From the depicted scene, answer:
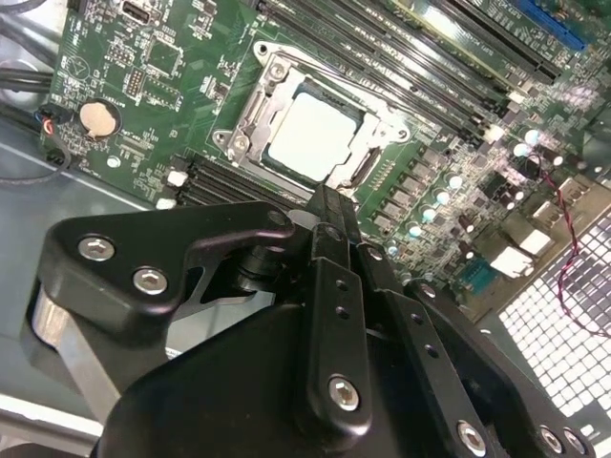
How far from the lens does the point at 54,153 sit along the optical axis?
23.0 cm

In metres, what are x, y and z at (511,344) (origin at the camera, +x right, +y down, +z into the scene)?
(0.131, 0.074, 0.236)

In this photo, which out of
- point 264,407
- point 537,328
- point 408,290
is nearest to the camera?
point 264,407

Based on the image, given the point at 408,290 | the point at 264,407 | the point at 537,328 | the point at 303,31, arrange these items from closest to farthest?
the point at 264,407 → the point at 408,290 → the point at 303,31 → the point at 537,328

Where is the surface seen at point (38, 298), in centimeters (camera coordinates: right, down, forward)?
(-5.0, 1.3, 7.1)

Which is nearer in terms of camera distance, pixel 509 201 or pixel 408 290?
pixel 408 290

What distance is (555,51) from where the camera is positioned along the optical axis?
208mm

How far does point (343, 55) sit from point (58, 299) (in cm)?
18.8

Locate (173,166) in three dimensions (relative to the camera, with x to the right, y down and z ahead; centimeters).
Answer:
(-7.7, -3.6, 22.3)

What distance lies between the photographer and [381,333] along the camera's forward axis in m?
0.094

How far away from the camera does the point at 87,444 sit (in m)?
0.131

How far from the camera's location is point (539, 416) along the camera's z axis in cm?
8.1

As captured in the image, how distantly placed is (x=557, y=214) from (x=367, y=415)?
9.42 inches

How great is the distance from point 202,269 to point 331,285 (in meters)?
0.032

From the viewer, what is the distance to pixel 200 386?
61 mm

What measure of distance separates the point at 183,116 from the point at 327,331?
0.189 meters

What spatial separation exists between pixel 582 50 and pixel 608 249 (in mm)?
111

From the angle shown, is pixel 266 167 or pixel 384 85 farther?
pixel 266 167

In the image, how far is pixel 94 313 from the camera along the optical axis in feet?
0.217

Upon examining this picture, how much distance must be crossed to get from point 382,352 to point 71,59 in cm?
22.7

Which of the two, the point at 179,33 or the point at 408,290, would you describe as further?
the point at 179,33

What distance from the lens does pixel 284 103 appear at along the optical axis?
0.702ft

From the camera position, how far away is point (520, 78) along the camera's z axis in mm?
214
